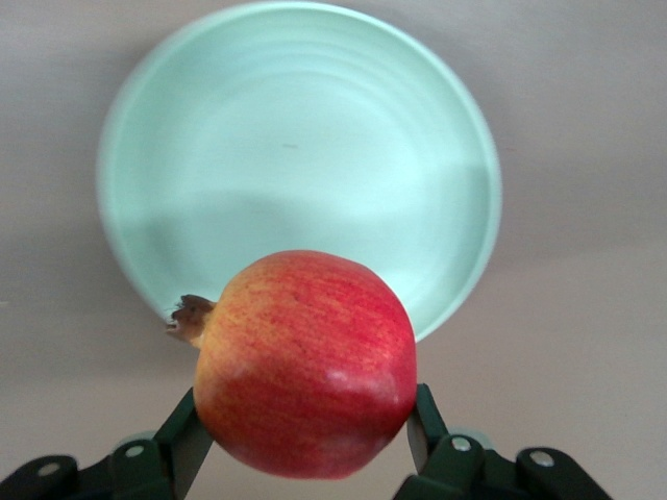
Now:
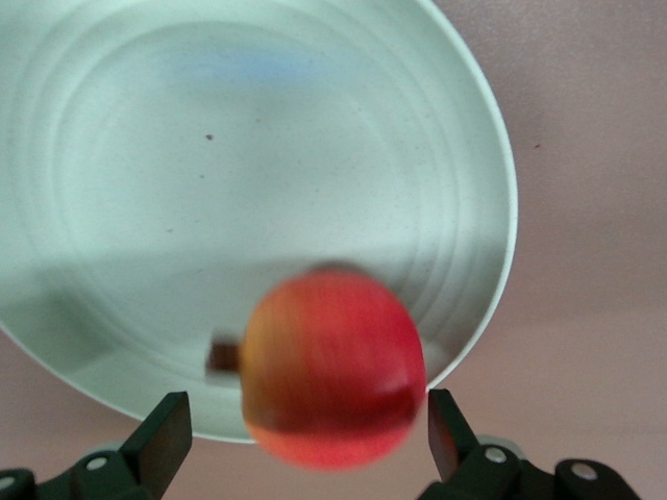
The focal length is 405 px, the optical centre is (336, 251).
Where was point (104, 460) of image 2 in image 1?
on the gripper
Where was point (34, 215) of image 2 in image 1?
[159, 202]
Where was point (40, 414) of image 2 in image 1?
[133, 364]
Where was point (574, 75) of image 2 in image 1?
[533, 102]
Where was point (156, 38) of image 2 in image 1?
[260, 80]
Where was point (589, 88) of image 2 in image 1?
[543, 110]
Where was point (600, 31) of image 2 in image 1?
[548, 75]
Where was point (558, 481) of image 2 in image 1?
on the gripper
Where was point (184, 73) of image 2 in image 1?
[277, 103]
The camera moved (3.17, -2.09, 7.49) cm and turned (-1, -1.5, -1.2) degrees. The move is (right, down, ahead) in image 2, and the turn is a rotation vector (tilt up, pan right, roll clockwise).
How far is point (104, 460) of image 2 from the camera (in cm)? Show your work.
Same point in image 1: it moves with the camera, so can't triangulate
Estimated depth ≈ 10.4 cm
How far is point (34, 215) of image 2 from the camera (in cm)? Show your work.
Same point in image 1: (159, 202)
Lens distortion: small
Corrected for the turn = (159, 202) rotated by (1, 1.5, 1.2) degrees = (172, 192)
Disparity in x = 172 − 34 = 138 px
Pixels from centre = 172 − 336 = -164 px
Depth = (focal length × move right − pixels from centre × move ahead) / disparity = (405 × 3.17 − (-164) × 7.49) / 138 = (1283.85 − (-1228.36)) / 138 = 2512.21 / 138 = 18.2 cm
